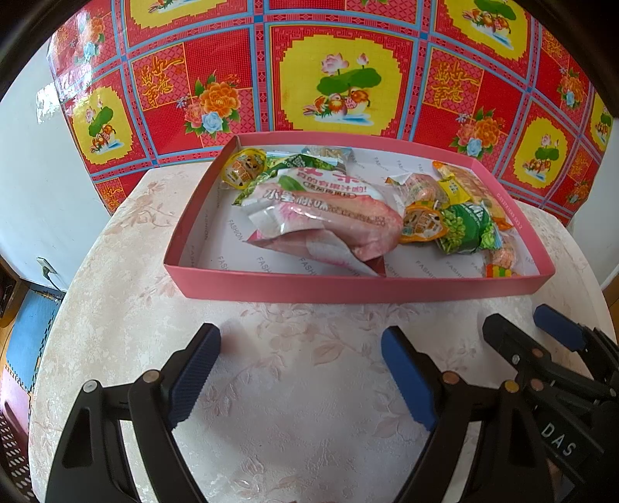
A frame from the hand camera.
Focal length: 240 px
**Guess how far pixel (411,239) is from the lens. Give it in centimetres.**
14.8 centimetres from the camera.

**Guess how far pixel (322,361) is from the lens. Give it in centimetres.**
11.2 centimetres from the camera.

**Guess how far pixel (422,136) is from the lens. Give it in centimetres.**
20.4 centimetres from the camera.

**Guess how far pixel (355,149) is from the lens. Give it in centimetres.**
22.3 centimetres from the camera.

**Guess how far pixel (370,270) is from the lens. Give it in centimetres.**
9.9 centimetres from the camera.

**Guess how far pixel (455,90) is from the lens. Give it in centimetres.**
15.2 centimetres from the camera.

